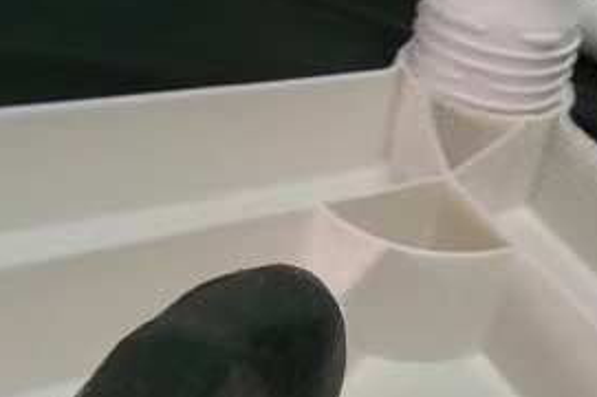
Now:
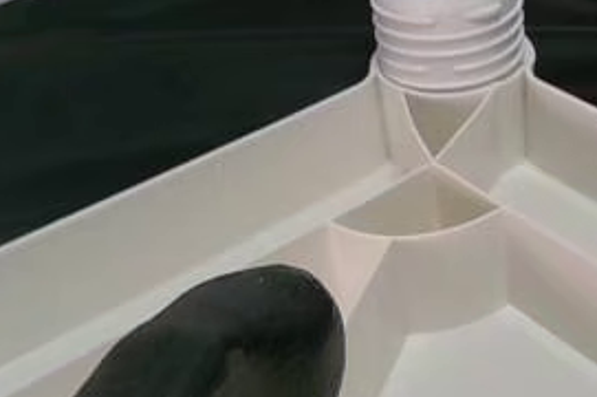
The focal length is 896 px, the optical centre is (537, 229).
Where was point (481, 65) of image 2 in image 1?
[519, 91]
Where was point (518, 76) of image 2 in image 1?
[551, 116]
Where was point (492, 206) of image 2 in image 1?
[504, 243]
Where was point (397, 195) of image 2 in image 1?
[398, 198]
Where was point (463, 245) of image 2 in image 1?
[457, 276]
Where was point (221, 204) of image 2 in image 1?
[197, 146]
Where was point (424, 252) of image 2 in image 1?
[412, 269]
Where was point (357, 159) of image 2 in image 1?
[357, 148]
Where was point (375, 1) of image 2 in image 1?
out of view
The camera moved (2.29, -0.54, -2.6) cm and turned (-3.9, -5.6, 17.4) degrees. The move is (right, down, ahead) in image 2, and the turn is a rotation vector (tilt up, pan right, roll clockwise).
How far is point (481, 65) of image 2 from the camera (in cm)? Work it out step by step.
Same point in image 1: (519, 91)
Lens distortion: small
Corrected for the turn = (519, 91) rotated by (3.9, 5.6, -17.4) degrees = (555, 27)
Shift in x = 555 − 481 = 74 px
Pixels from centre = 555 − 537 = 18 px
Depth = (focal length × move right − pixels from centre × move ahead) / shift = (896 × 2.29 − 18 × (-2.6)) / 74 = (2051.84 − (-46.8)) / 74 = 2098.64 / 74 = 28.4 cm
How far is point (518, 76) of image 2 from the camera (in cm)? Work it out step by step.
Same point in image 1: (551, 116)
Lens distortion: small
Corrected for the turn = (551, 116) rotated by (3.9, 5.6, -17.4) degrees = (594, 41)
Shift in x = 594 − 518 = 76 px
Pixels from centre = 594 − 537 = 57 px
Depth = (focal length × move right − pixels from centre × move ahead) / shift = (896 × 2.29 − 57 × (-2.6)) / 76 = (2051.84 − (-148.2)) / 76 = 2200.04 / 76 = 28.9 cm
